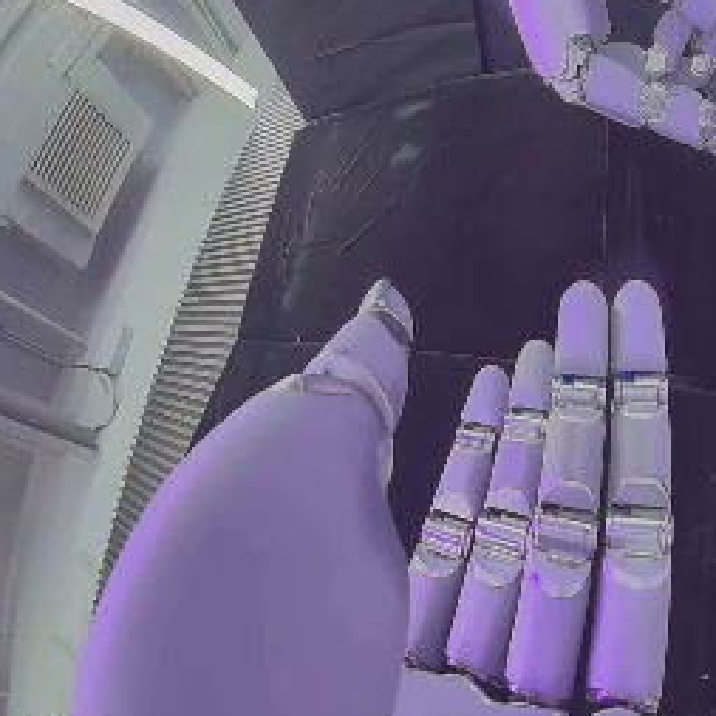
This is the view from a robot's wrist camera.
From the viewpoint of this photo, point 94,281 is 180.2 cm away.
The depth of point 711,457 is 50.3 cm.
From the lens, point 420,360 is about 82.6 cm away.
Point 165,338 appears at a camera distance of 136.6 cm.
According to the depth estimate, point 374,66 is 118.0 cm from the camera.
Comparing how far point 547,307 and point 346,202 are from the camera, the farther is point 346,202.
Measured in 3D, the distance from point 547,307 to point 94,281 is 210.9 cm.
